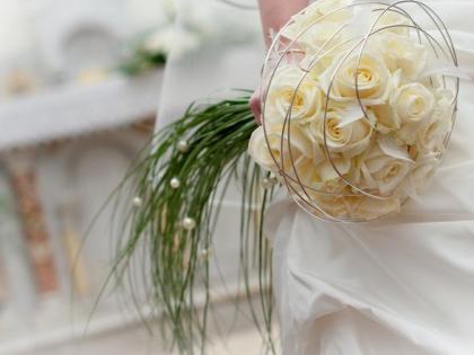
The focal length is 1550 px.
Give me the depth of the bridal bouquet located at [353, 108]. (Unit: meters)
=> It's about 1.53 m away.
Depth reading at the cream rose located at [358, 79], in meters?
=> 1.53 m from the camera.
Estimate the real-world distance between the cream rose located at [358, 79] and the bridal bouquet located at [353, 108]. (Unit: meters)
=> 0.03 m or so.
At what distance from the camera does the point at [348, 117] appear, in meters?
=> Estimated at 1.53 m.
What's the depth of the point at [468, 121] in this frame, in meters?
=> 1.66 m.
